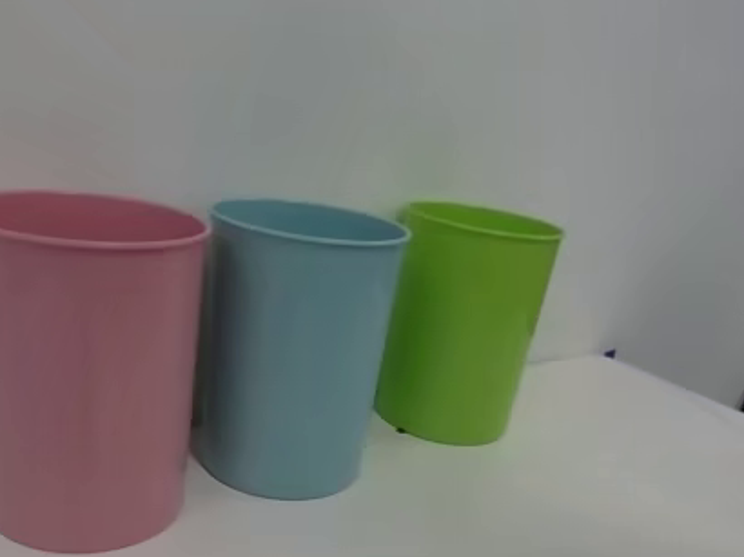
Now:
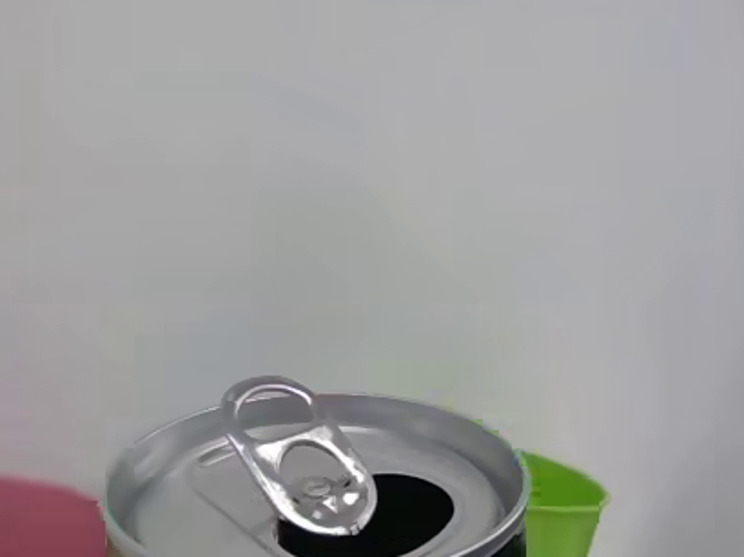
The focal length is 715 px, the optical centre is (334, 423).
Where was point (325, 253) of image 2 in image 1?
[334, 19]
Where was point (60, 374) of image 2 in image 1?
[136, 112]
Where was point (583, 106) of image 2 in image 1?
out of view
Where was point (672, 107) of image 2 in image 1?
out of view
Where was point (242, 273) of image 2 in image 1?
[268, 34]
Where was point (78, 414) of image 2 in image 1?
[150, 147]
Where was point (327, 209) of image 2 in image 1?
out of view
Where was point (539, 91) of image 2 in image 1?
out of view
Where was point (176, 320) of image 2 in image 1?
[219, 72]
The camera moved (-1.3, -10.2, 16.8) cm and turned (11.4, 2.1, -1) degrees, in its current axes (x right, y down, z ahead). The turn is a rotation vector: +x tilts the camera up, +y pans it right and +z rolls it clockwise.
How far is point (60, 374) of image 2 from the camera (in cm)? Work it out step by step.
Same point in image 1: (136, 112)
Lens distortion: small
Corrected for the turn = (136, 112) rotated by (-11.4, -2.1, 1) degrees = (125, 264)
Shift in y = 264 - 374 = -110 px
Pixels from centre = 264 - 423 = -159 px
Depth = (focal length * move down - pixels from centre * move ahead) / shift = (715 * (-10.2) - (-159) * 16.8) / (-110) = (-7293 - (-2671.2)) / (-110) = -4621.8 / (-110) = 42.0 cm
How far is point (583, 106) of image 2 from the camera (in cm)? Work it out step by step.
Same point in image 1: out of view, so can't triangulate
Estimated depth ≈ 62.3 cm
